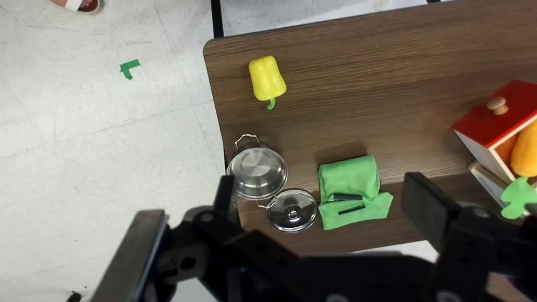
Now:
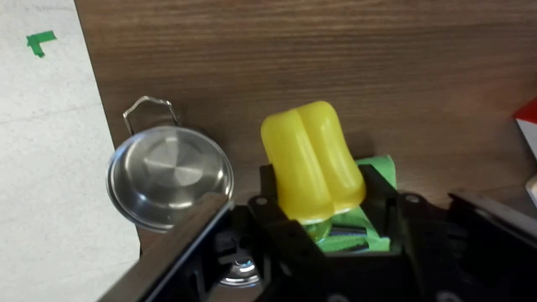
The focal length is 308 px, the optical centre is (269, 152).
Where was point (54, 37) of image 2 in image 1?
[139, 64]
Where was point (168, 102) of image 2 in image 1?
[255, 135]
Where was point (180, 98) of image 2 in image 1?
[258, 130]
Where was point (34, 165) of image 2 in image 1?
[127, 159]
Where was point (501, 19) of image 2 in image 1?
[433, 77]
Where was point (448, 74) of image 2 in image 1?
[406, 108]
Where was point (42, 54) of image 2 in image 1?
[130, 77]
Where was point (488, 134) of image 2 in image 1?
[436, 139]
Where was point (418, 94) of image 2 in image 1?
[389, 119]
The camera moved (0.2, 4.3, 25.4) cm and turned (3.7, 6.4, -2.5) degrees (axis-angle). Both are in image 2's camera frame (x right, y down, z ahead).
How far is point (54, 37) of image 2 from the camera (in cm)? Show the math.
Match in image 1: (139, 64)
Lens distortion: small
Corrected for the turn = (139, 64) rotated by (-3.7, -6.4, 2.5) degrees = (103, 74)
Shift in x = 103 − 54 = 49 px
Pixels from centre = 103 − 269 = -166 px
Depth = (focal length × move right − pixels from centre × move ahead) / shift = (308 × 0.2 − (-166) × 25.4) / 49 = (61.6 − (-4216.4)) / 49 = 4278 / 49 = 87.3 cm
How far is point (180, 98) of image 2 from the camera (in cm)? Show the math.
Match in image 1: (258, 130)
Lens distortion: small
Corrected for the turn = (258, 130) rotated by (-3.7, -6.4, 2.5) degrees = (224, 149)
Shift in y = 149 − 98 = 51 px
Pixels from centre = 149 − 152 = -3 px
Depth = (focal length × move down − pixels from centre × move ahead) / shift = (308 × 4.3 − (-3) × 25.4) / 51 = (1324.4 − (-76.2)) / 51 = 1400.6 / 51 = 27.5 cm
